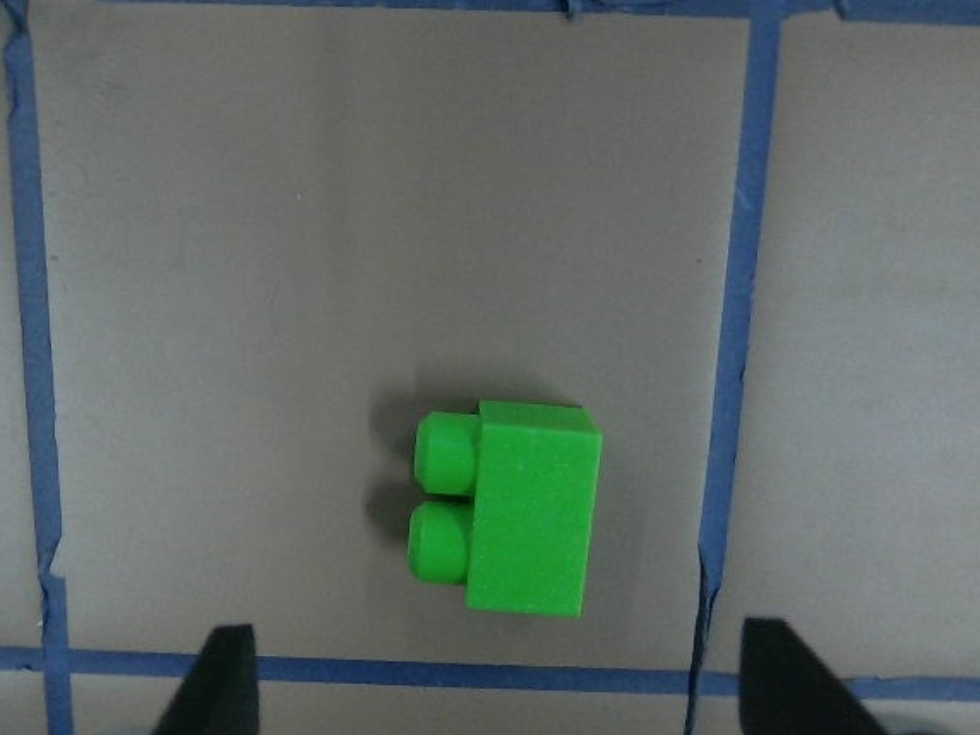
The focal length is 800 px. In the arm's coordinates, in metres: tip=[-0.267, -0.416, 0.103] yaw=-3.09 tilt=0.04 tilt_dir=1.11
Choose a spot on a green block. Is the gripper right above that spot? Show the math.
Green block: pixel (513, 509)
Going straight down, the gripper lands at: (479, 495)
Error right in the image ~ 0.011 m
Error up in the image ~ -0.006 m
Image right, in the arm's axes = (cos(yaw), sin(yaw)) = (cos(-3.09), sin(-3.09)) = (-0.999, -0.052)
Image up, in the arm's axes = (-sin(yaw), cos(yaw)) = (0.052, -0.999)
Move = error right * image right + error up * image up = 0.011 * (-0.999, -0.052) + (-0.006) * (0.052, -0.999) = (-0.011, 0.005) m
Goal = tip + move = (-0.267, -0.416) + (-0.011, 0.005) = (-0.278, -0.411) m
Distance to move = sqrt((-0.011)**2 + 0.005**2) = 0.012 m
Lined up (within 0.02 m)? 0.012 < 0.02, so yes
